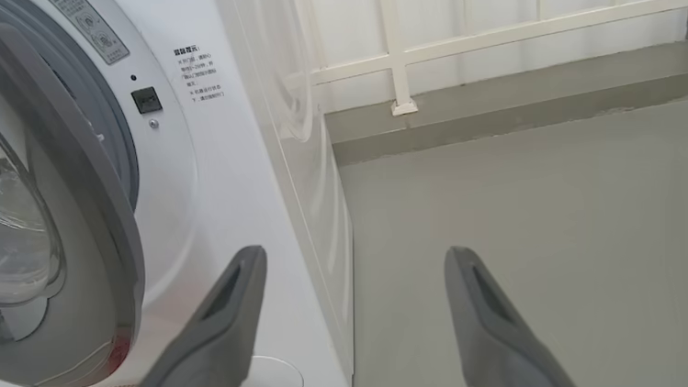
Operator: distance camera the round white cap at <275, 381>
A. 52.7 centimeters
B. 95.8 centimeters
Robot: A
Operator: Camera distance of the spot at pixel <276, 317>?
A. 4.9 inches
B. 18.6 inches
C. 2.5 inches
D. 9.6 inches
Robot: B
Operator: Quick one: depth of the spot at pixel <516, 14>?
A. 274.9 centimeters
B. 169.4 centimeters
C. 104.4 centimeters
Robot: C
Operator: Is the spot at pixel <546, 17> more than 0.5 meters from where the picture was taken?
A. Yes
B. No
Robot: A
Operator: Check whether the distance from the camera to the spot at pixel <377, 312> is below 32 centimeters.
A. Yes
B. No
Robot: B
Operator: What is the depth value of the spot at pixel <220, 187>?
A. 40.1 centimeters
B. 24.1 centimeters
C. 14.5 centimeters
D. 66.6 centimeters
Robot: A
